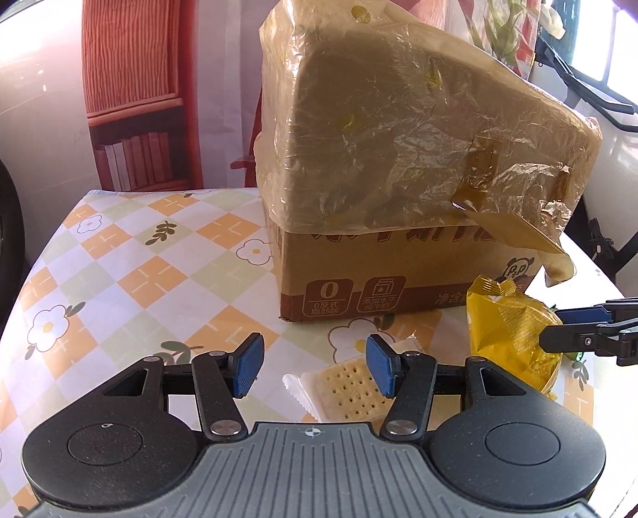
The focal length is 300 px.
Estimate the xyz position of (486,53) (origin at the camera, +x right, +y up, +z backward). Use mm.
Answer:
(97, 121, -113)

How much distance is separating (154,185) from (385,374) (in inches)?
21.85

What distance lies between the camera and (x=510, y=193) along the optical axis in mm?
180

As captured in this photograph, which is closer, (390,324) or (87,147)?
(390,324)

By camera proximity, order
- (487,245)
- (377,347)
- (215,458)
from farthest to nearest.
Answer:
(487,245) > (377,347) > (215,458)

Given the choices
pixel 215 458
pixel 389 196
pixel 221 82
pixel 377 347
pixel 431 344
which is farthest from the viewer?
pixel 221 82

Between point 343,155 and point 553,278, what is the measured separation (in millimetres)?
198

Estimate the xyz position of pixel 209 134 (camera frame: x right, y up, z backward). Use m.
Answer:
(-0.193, 0.251, -0.492)

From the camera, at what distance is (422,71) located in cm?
11.8

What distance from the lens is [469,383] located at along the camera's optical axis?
75 mm

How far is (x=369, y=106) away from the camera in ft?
0.426

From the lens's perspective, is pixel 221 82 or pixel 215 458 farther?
pixel 221 82

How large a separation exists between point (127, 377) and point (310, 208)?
12.7 centimetres

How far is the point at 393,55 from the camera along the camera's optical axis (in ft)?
0.365

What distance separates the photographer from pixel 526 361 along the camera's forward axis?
16.3 cm

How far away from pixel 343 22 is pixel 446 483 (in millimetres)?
162

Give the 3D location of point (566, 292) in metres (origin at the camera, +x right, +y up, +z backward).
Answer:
(0.364, -0.033, -0.312)

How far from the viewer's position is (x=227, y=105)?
1.548 ft

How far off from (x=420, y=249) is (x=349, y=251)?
0.055m

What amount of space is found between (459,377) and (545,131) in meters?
0.188

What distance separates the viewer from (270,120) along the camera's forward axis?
20.4cm

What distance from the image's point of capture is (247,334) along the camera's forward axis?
0.232 metres
